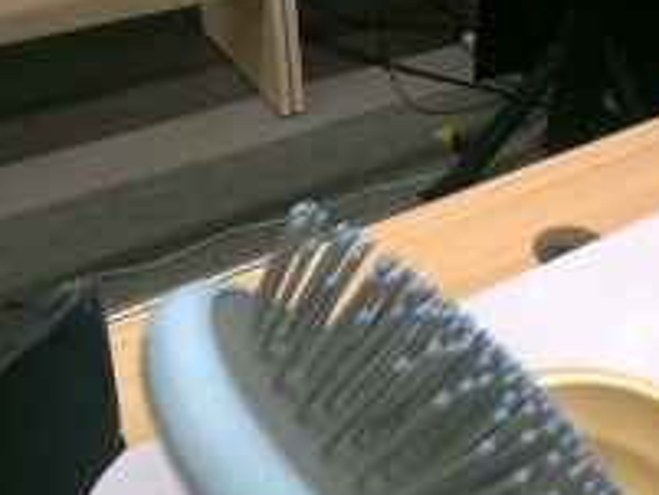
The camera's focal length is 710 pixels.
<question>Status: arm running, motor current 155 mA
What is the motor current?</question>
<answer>155 mA</answer>
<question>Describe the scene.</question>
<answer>A light blue hairbrush with grey bristles is in the foreground, above a light wooden desk with white paper and a round yellowish item on it. A dark object stands at the left edge. Behind the desk are a grey carpeted floor, cables, a wooden panel and black stand legs.</answer>
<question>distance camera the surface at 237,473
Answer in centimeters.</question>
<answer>8.4</answer>
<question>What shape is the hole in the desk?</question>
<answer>Round</answer>
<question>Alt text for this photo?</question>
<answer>Close-up of a brush with blue-tipped bristles over a wooden desk.</answer>
